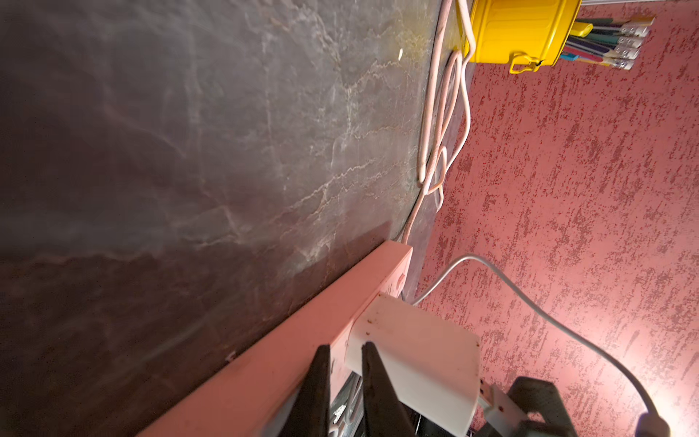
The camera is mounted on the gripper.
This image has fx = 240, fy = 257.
Question: Can you tell how far the pink power strip at pixel 301,321 is from the camera in inches?
Answer: About 4 in

Question: Tell me the distance from the viewpoint to the white charger block at pixel 416,359. I need it in inches.
Answer: About 4 in

Question: Say which is nearer to the lens: the point at 204,421 or the point at 597,252.
Answer: The point at 204,421

